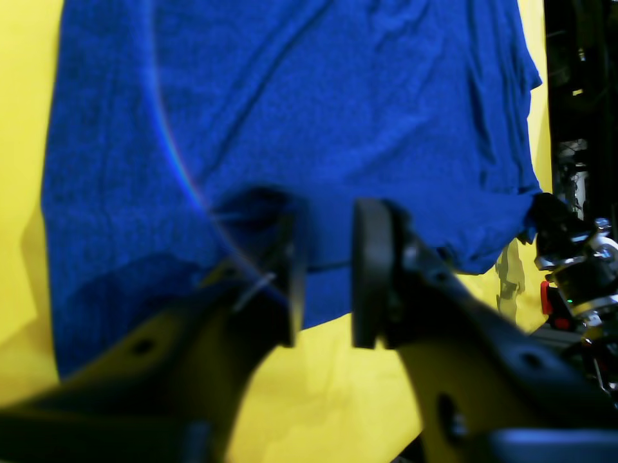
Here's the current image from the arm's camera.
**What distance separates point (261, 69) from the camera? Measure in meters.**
About 0.210 m

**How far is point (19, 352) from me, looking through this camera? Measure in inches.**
About 5.4 in

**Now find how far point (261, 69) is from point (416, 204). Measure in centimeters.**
About 17.3 cm

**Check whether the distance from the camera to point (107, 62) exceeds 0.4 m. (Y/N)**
N

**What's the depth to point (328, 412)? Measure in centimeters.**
About 23.4 cm

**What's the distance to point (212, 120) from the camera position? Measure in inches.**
About 7.5 in

